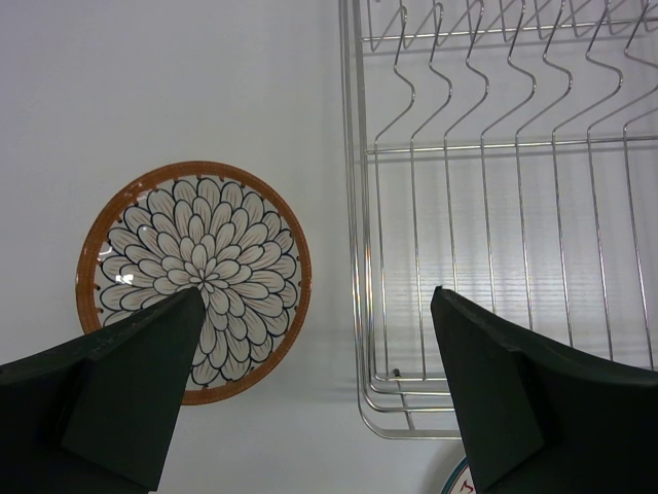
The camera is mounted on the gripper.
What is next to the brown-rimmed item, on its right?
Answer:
A metal wire rack is next to it on the right.
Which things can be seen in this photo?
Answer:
A patterned plate, a wire rack, two black gripper fingers, and part of a teal-rimmed item.
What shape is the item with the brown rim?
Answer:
The item with the brown rim is round.
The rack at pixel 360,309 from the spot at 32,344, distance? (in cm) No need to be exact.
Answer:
Around 31 cm.
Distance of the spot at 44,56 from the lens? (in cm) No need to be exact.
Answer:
Around 42 cm.
